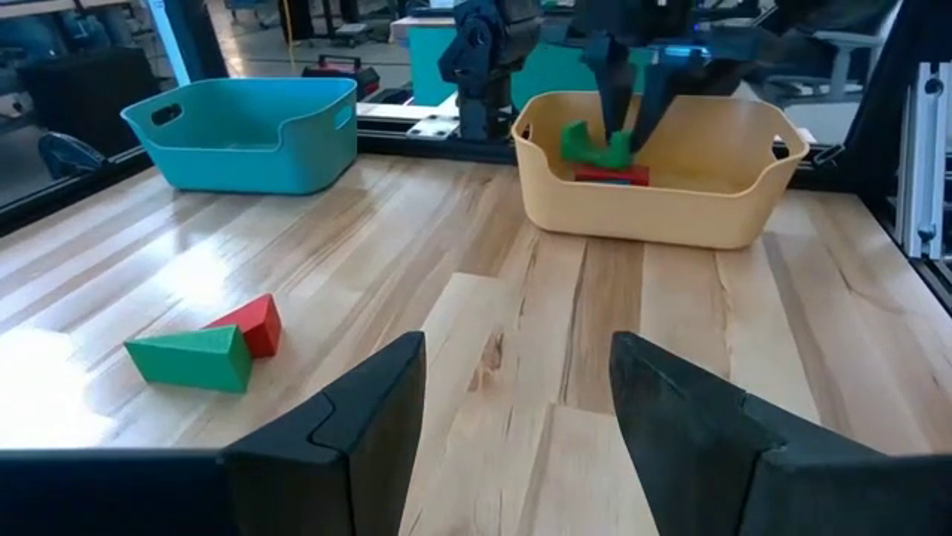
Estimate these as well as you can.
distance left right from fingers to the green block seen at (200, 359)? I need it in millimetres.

The arm's lateral step to align the jaws with the green block seen at (200, 359) is 160 mm to the left.

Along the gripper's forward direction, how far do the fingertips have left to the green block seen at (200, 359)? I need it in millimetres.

Looking down the gripper's axis, the fingertips are behind the green block seen at (200, 359) by 128 mm.

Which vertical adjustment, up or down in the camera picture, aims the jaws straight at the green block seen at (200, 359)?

From the wrist cam's viewpoint, getting the tool on the green block seen at (200, 359) means going down.

